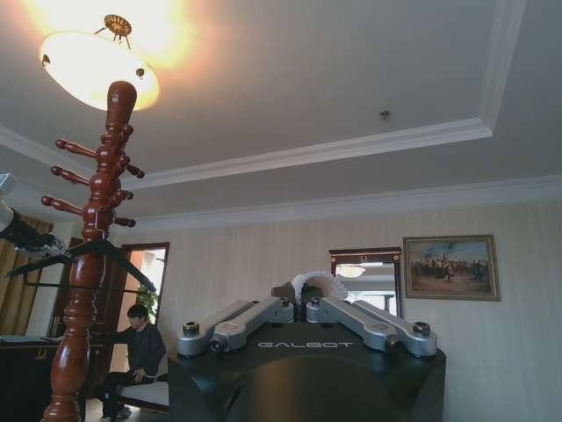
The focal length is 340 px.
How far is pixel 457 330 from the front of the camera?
10.260 ft

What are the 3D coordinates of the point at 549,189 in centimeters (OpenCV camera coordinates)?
(253.1, -22.2, 316.4)

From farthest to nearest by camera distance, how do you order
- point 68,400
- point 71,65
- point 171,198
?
point 171,198
point 71,65
point 68,400

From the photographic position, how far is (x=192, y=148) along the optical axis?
10.740 feet

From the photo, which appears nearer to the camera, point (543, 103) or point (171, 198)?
point (543, 103)

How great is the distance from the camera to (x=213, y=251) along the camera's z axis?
178.99 inches

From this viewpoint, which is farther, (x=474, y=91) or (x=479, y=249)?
(x=479, y=249)

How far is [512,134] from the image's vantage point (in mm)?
2547

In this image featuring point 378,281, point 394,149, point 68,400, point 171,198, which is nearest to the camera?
point 68,400

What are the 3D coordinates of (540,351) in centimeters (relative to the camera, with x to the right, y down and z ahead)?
(219.3, 114.8, 283.5)

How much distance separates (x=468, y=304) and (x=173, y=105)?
3.108 metres

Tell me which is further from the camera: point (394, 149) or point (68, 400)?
point (394, 149)

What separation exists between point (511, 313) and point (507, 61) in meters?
2.195

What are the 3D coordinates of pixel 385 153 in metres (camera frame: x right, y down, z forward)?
(0.924, -0.509, 2.912)

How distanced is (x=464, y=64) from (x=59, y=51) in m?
2.224

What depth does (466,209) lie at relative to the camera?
340.7cm

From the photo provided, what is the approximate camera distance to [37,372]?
111.35 inches

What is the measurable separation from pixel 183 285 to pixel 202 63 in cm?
317.1

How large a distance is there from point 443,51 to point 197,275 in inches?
145.98

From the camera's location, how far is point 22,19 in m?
1.929

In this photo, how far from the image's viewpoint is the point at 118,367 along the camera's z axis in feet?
16.037

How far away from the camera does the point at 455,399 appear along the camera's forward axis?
297.1cm

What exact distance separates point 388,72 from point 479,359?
255.8 centimetres
